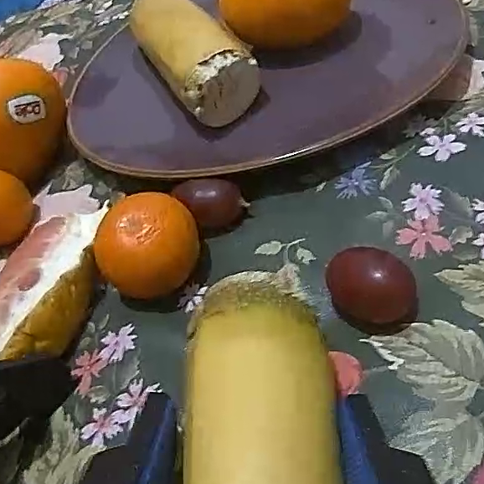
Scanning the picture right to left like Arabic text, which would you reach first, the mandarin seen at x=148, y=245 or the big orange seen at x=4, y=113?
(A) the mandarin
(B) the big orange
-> (A) the mandarin
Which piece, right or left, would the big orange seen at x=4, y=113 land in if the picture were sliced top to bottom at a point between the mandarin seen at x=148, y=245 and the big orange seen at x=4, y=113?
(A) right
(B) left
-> (B) left
